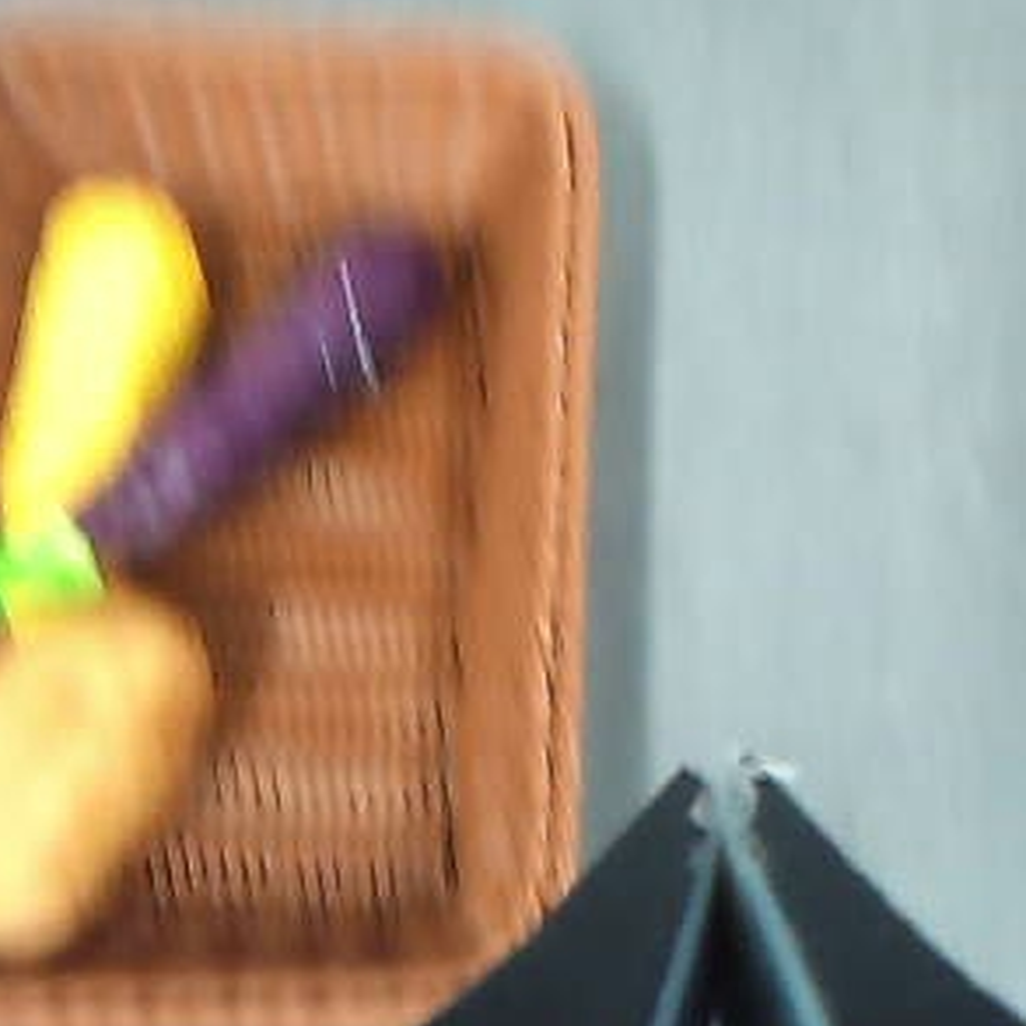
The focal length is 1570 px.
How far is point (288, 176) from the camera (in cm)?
51.9
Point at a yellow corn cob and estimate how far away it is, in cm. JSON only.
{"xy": [99, 351], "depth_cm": 44.9}
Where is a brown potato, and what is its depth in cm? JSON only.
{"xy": [50, 779], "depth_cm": 39.0}
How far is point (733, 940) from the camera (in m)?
0.12
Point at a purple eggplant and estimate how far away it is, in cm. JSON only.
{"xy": [253, 414], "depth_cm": 44.1}
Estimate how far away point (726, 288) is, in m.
0.55
